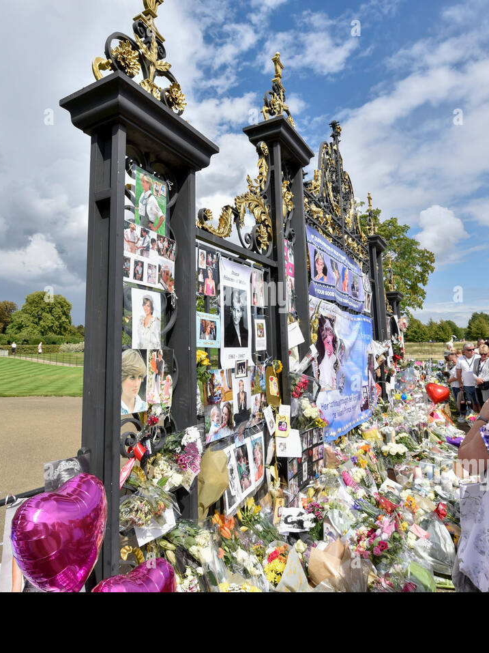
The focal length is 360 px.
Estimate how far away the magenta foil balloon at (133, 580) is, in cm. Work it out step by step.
Edge pixels: (93, 587), (176, 587)
True size ≈ 36.0 cm
Size in the image = 176 − 93 = 83 px
Depth = focal length × true size / size in the image = 360 × 36.0 / 83 = 156.1 cm
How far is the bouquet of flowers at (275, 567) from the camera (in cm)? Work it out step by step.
Edge pixels: (286, 544), (272, 586)
True size ≈ 30.3 cm
Size in the image = √((286 − 272)² + (586 − 544)²) = 44 px
Depth = focal length × true size / size in the image = 360 × 30.3 / 44 = 247.9 cm
